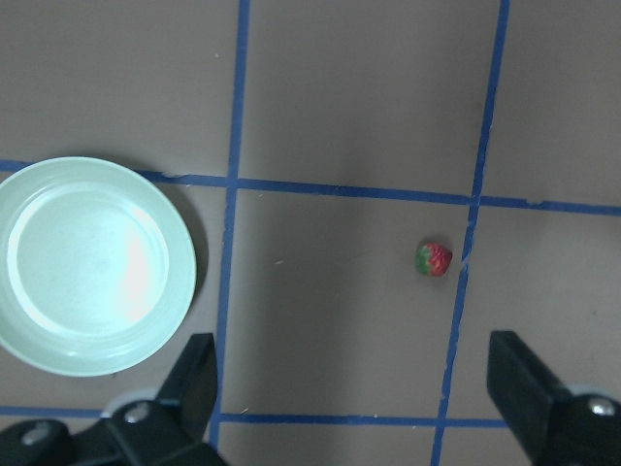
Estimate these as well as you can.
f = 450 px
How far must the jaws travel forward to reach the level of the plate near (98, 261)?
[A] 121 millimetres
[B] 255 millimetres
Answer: B
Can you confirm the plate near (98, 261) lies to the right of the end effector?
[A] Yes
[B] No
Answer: B
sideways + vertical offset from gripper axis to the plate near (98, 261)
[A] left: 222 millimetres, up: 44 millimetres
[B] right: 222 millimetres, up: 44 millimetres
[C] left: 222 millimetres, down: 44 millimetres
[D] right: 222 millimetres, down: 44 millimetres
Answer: C
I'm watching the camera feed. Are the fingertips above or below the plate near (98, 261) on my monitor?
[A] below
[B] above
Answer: A
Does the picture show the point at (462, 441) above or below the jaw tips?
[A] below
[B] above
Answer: A
